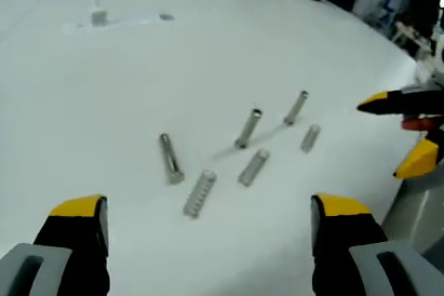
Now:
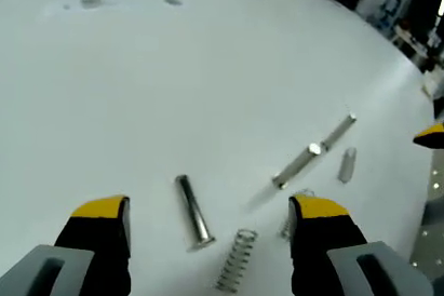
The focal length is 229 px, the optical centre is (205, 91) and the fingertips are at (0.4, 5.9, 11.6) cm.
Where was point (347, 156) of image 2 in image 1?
[311, 131]
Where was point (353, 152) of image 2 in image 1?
[317, 129]
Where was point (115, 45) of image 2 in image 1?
[119, 54]
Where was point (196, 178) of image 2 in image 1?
[175, 136]
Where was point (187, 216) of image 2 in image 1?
[165, 160]
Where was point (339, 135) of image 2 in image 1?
[298, 111]
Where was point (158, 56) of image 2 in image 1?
[154, 59]
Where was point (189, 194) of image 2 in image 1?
[167, 146]
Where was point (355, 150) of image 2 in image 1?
[320, 127]
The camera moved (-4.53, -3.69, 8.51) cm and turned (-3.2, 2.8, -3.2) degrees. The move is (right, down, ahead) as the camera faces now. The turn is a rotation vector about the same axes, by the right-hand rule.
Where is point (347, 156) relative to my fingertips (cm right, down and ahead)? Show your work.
In image 1: (311, 131)
Lens distortion: too large to triangulate
Depth by eye ≈ 24.4 cm
Right of the camera ≈ 18.1 cm
Down from the camera ≈ 8.3 cm
From the fingertips = (right, down, depth) − fingertips = (18.1, 8.3, 24.4) − (0.4, 5.9, 11.6) = (17.7, 2.4, 12.8) cm
If I closed now, would that point be between the fingertips? no
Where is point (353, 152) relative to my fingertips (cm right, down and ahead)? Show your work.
In image 1: (317, 129)
Lens distortion: too large to triangulate
Depth by eye ≈ 24.7 cm
Right of the camera ≈ 19.4 cm
Down from the camera ≈ 8.0 cm
From the fingertips = (right, down, depth) − fingertips = (19.4, 8.0, 24.7) − (0.4, 5.9, 11.6) = (19.0, 2.1, 13.1) cm
If I closed now, would that point be between the fingertips? no
